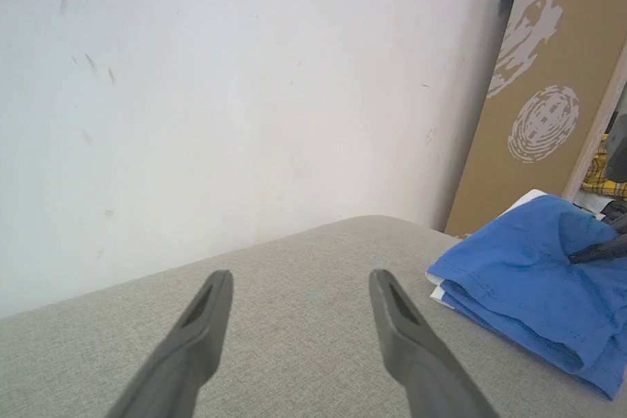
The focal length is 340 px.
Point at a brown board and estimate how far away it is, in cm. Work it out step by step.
Pixel: (549, 103)
Opposite edges: (488, 90), (592, 127)
Size in the image = sqrt((592 - 488)^2 + (127 - 90)^2) = 110 px
Real size ≈ 24.8 cm
Depth = focal length * real size / size in the image = 340 * 24.8 / 110 = 76.7 cm
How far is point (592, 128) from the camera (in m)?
0.71
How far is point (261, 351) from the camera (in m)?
0.24
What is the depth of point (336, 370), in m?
0.23
